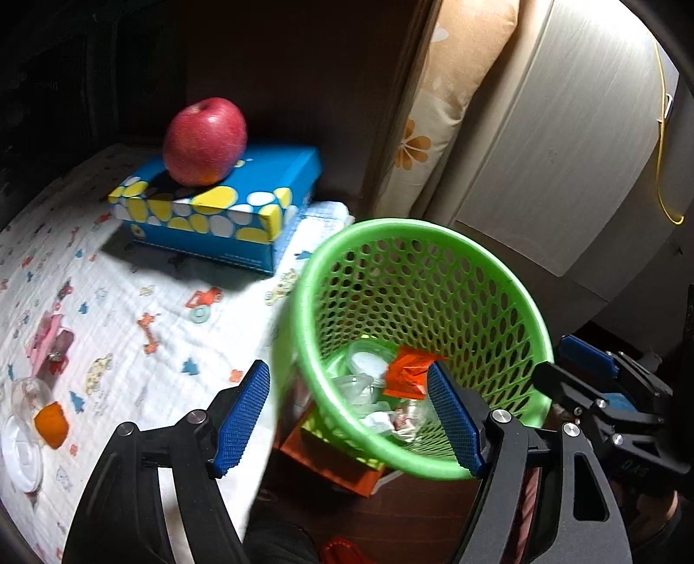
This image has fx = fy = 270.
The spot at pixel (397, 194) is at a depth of 658 millimeters.
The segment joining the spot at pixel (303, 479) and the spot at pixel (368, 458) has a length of 409 millimeters.
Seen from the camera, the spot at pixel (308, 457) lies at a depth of 404 millimeters.
